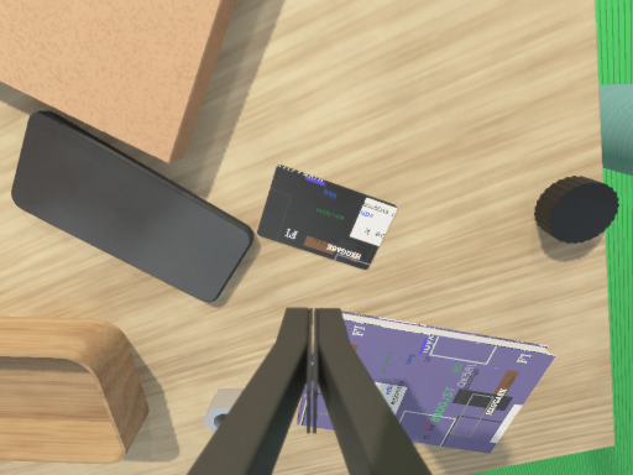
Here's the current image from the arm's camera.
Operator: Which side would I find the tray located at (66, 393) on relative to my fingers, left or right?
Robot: Left.
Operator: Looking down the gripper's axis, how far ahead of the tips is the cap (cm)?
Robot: Around 8.8 cm forward.
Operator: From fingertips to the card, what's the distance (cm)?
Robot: The card is 10.7 cm away.
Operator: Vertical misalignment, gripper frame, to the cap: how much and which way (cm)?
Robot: That's 1.7 cm up, gripper frame.
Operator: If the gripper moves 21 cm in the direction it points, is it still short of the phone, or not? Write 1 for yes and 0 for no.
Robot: 0
